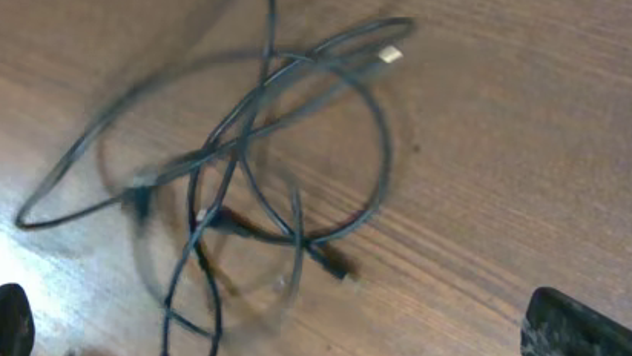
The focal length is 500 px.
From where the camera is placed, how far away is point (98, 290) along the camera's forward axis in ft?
1.379

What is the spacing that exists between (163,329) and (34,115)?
0.782 feet

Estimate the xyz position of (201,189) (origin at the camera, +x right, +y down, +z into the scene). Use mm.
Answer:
(-94, 9, 407)

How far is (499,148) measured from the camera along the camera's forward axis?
0.357 m

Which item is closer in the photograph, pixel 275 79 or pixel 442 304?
pixel 442 304

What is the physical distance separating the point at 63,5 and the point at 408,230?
0.387 meters

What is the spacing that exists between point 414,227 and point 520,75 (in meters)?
0.131

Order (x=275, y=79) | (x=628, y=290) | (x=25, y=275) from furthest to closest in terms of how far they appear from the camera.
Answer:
(x=25, y=275) → (x=275, y=79) → (x=628, y=290)

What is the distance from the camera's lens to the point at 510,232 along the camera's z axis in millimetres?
351

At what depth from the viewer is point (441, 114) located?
0.369 meters

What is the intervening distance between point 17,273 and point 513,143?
0.433 metres

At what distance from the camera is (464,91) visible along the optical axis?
366 millimetres

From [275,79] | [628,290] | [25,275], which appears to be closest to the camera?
[628,290]

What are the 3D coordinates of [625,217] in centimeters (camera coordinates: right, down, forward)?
(19.8, 2.4, 33.7)

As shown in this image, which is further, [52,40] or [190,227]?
[52,40]

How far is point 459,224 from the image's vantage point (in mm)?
359

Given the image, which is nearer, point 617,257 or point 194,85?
point 617,257

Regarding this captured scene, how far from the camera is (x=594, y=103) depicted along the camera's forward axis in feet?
1.136

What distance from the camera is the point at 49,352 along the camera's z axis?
426 millimetres

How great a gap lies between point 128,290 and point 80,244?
0.207 feet

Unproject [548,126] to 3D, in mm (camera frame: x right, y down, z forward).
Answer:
(158, -36, 351)

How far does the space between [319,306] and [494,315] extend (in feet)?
0.392

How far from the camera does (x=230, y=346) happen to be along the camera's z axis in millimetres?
389
